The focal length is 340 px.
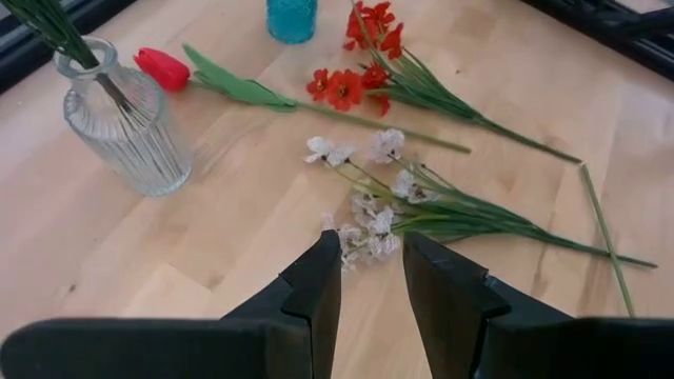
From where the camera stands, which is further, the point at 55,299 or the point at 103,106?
the point at 55,299

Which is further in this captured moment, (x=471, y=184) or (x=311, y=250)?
(x=471, y=184)

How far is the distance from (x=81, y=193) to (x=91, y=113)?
102 mm

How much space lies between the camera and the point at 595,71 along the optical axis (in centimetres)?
44.6

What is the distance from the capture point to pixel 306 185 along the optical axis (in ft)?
1.011

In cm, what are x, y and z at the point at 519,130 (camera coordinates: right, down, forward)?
(20.1, -7.1, 38.0)

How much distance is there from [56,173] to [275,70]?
21.4cm

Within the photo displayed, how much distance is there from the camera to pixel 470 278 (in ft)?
0.238

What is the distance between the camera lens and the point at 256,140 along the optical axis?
12.51 inches

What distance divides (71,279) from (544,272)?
39.2 cm

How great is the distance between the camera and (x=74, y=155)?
0.926ft

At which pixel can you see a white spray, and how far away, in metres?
(384, 215), 0.274 metres

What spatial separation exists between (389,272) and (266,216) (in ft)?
0.374

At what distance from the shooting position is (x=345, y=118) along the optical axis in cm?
34.4

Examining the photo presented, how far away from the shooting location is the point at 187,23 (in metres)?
0.358

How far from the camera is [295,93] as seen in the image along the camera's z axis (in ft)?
1.138

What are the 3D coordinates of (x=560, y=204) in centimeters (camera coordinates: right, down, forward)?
(22.7, 1.2, 34.8)

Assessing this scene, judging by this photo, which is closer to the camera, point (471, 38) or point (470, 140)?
point (470, 140)
